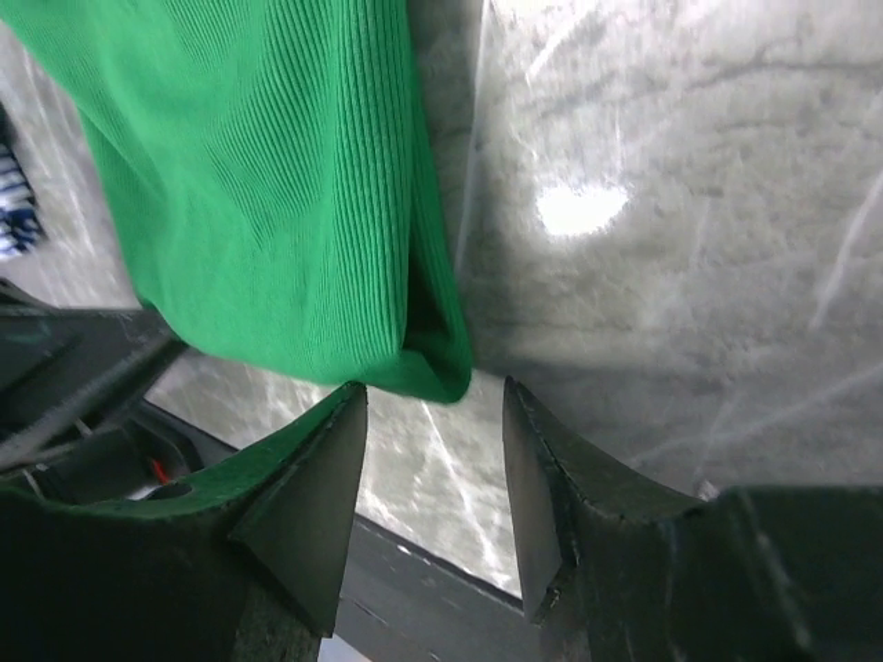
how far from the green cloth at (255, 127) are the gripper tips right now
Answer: approximately 8.3cm
